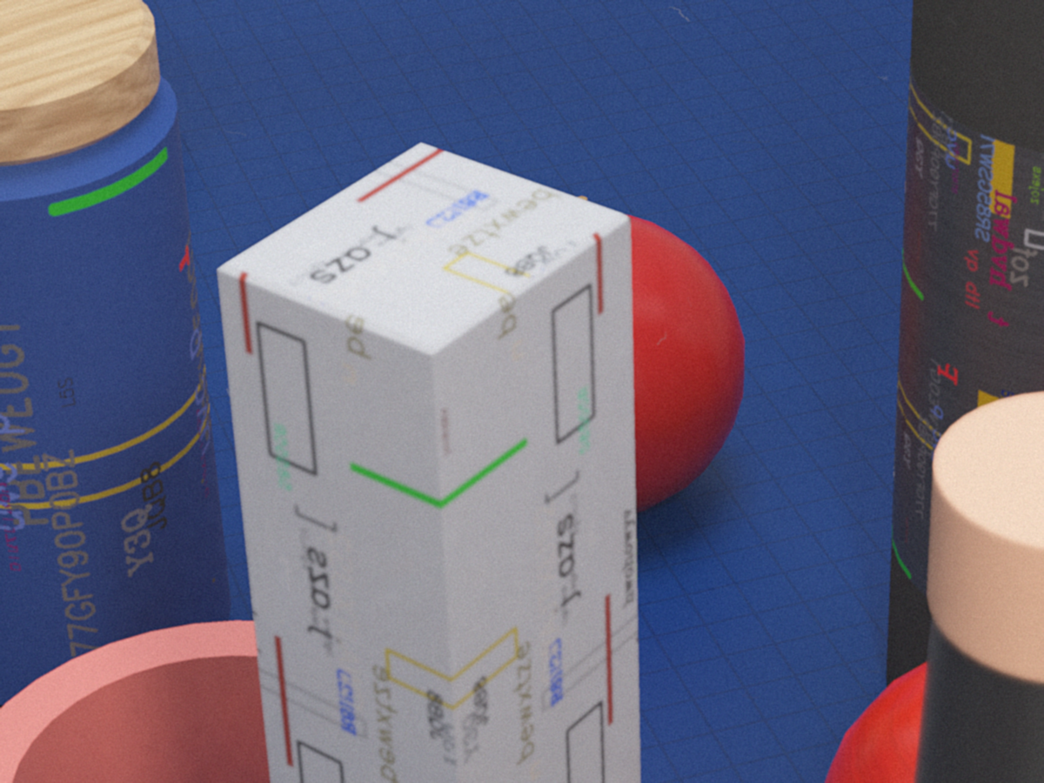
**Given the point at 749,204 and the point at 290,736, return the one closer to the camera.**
Checking the point at 749,204 against the point at 290,736, the one with less depth is the point at 290,736.

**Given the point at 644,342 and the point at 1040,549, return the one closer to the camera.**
Checking the point at 644,342 against the point at 1040,549, the one with less depth is the point at 1040,549.

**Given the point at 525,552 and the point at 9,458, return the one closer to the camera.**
Checking the point at 525,552 against the point at 9,458, the one with less depth is the point at 525,552.

